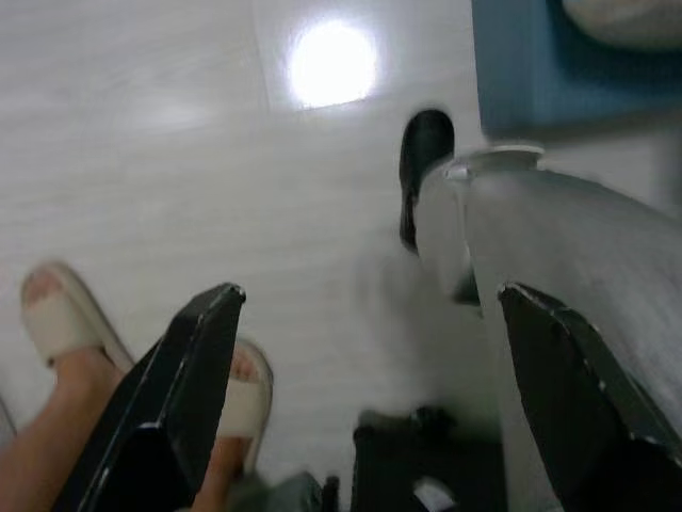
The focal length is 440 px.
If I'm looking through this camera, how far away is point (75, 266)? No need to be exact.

27 in

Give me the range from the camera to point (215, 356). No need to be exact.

4 in

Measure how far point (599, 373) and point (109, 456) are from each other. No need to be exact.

3 in

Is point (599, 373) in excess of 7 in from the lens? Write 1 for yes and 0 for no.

0

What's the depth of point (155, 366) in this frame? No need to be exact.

3 in

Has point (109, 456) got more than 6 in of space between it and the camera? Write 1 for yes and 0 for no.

0

